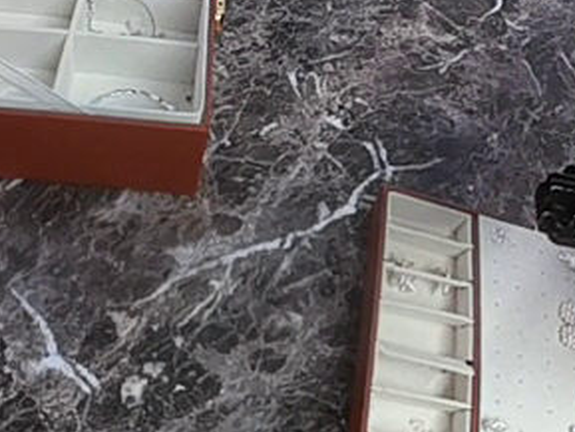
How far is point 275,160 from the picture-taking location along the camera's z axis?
0.421m

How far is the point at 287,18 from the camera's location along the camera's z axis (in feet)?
1.655

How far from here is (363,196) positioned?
421 mm

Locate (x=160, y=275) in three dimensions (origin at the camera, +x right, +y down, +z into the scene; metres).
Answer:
(-0.068, 0.032, 0.358)

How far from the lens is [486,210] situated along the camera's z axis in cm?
43.8

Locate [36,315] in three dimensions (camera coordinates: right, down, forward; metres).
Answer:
(-0.127, 0.050, 0.329)

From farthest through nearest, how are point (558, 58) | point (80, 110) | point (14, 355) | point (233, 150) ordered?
1. point (558, 58)
2. point (233, 150)
3. point (80, 110)
4. point (14, 355)

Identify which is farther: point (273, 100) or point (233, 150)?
point (273, 100)

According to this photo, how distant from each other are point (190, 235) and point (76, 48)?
137 mm

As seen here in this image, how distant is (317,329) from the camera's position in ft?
1.185

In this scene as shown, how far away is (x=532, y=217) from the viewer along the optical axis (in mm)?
445

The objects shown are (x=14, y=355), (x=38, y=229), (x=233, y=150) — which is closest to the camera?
(x=14, y=355)

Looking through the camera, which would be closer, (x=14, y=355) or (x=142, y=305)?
(x=14, y=355)

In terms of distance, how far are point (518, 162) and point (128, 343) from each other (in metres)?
0.301

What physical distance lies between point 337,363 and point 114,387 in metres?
0.116

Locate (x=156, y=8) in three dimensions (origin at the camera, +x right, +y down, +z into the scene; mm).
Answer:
(-86, -138, 436)

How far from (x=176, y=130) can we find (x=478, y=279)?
18.5cm

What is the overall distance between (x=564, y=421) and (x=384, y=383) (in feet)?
0.338

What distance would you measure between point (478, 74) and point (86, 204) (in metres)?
0.320

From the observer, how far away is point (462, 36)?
545 millimetres

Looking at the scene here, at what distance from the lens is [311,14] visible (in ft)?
1.686

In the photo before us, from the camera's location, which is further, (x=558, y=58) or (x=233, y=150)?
(x=558, y=58)

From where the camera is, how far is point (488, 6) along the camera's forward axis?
584 millimetres
